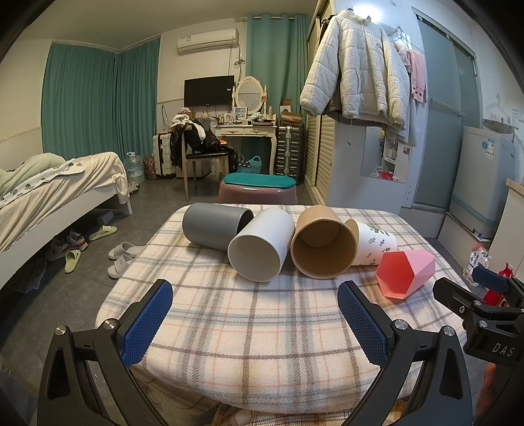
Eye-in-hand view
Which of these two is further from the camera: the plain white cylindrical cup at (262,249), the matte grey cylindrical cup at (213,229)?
the matte grey cylindrical cup
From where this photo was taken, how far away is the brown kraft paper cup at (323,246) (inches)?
approx. 12.4 in
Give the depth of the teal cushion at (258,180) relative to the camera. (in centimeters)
approx. 85.2 cm
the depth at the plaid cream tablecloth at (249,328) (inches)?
approx. 7.6 in
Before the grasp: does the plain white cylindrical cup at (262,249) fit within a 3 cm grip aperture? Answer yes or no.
no
